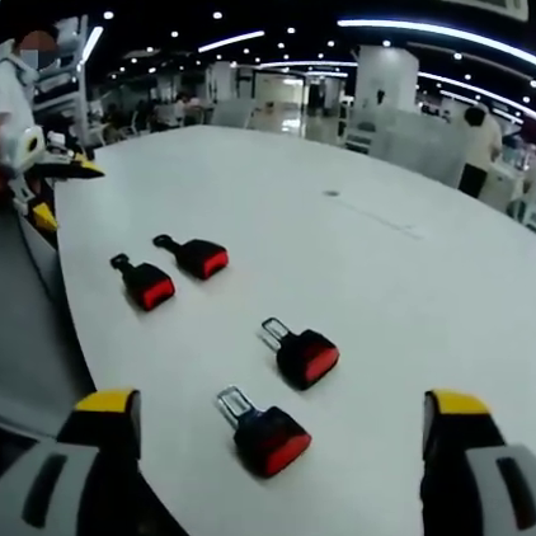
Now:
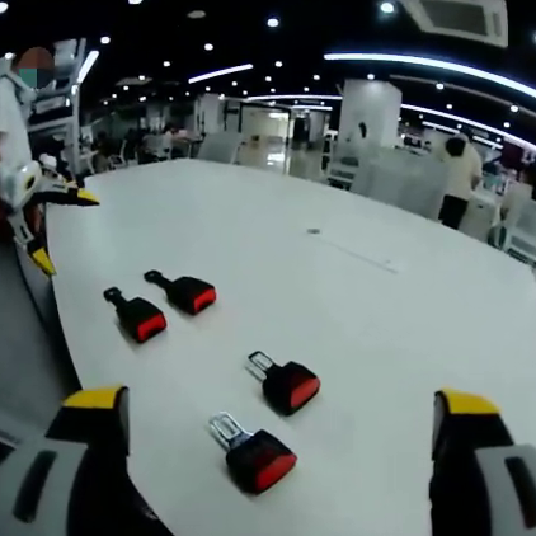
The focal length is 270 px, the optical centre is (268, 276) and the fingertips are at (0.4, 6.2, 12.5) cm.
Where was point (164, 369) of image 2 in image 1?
[173, 338]
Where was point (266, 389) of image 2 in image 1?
[280, 360]
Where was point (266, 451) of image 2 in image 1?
[278, 431]
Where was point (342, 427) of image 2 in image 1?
[359, 403]
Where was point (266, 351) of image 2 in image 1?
[281, 318]
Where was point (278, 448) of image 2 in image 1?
[292, 428]
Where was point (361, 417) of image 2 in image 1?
[381, 393]
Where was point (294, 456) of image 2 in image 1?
[308, 436]
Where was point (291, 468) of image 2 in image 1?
[305, 449]
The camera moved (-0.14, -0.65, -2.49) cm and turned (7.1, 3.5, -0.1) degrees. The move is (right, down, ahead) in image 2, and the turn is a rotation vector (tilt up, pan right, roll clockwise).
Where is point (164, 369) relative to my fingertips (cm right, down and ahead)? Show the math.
Same point in image 1: (173, 338)
Lens distortion: too large to triangulate
Depth by eye ~ 29.0 cm
Right of the camera ~ -12.4 cm
Down from the camera ~ 11.1 cm
From the fingertips = (right, down, depth) - fingertips = (-12.4, 11.1, 29.0) - (0.4, 6.2, 12.5) = (-12.8, 4.9, 16.5) cm
Between the fingers? no
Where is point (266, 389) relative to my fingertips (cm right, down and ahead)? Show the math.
Same point in image 1: (280, 360)
Lens distortion: small
With the camera's turn undone = (280, 360) rotated by (-7.1, -3.5, 0.1) degrees = (263, 398)
Parallax in y = 398 - 389 = 9 px, too small to triangulate
Depth by eye ~ 27.0 cm
Right of the camera ~ -0.3 cm
Down from the camera ~ 12.1 cm
From the fingertips = (right, down, depth) - fingertips = (-0.3, 12.1, 27.0) - (0.4, 6.2, 12.5) = (-0.7, 5.9, 14.5) cm
Between the fingers? no
